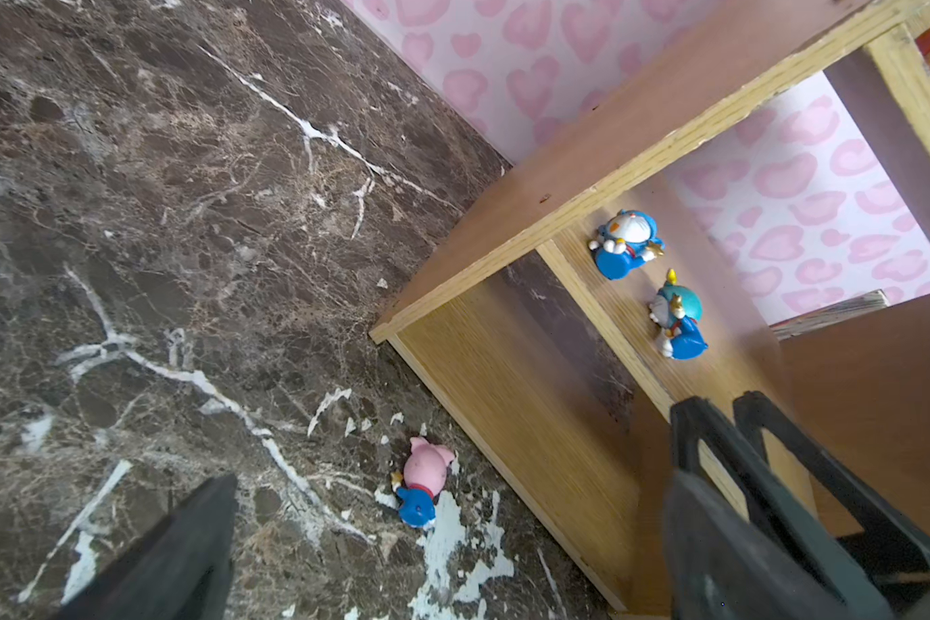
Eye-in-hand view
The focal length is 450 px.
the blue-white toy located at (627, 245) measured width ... 3.1 centimeters
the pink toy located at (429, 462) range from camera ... 31.1 centimeters
